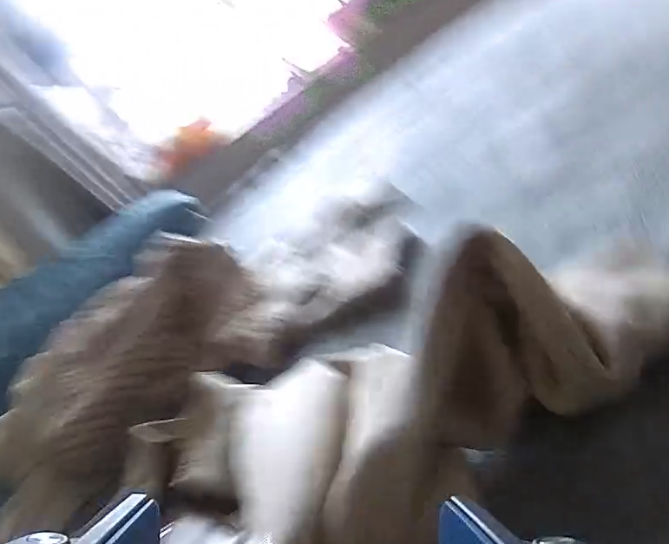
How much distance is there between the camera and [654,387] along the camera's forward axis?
0.278 meters

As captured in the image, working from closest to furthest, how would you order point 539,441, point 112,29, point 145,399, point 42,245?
1. point 539,441
2. point 145,399
3. point 42,245
4. point 112,29

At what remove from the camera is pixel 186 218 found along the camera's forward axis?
1.625 meters

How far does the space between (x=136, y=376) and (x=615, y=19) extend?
80.2 centimetres

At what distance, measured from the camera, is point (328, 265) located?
0.728m

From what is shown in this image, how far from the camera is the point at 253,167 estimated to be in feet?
7.563

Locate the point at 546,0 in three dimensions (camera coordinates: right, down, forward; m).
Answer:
(0.461, -0.600, 1.275)

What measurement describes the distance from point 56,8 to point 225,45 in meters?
0.783

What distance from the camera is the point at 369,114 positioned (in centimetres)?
144.6

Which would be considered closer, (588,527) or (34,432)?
(588,527)

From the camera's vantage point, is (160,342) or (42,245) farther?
(42,245)

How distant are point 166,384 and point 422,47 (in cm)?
172.4

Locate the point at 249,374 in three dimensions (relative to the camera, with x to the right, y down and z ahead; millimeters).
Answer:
(-86, 104, 653)

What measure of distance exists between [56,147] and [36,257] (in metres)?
0.401

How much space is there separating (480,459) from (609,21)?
30.91 inches

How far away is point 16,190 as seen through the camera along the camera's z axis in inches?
86.89

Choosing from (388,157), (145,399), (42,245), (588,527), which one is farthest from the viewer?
(42,245)

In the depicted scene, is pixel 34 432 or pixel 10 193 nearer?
pixel 34 432

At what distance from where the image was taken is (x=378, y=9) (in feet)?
6.925

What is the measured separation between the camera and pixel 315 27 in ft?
8.925

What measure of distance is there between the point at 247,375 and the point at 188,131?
6.245 ft

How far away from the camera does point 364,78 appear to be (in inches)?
85.79

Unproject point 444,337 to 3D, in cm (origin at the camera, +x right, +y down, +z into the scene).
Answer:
(4.2, 2.4, 24.4)
